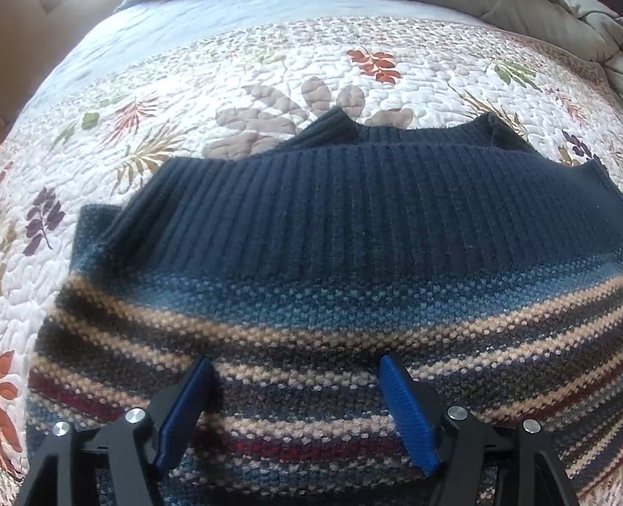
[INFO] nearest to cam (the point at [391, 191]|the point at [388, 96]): The point at [391, 191]
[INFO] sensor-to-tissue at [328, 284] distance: No tissue in view
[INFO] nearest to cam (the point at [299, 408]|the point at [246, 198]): The point at [299, 408]
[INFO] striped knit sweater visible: True
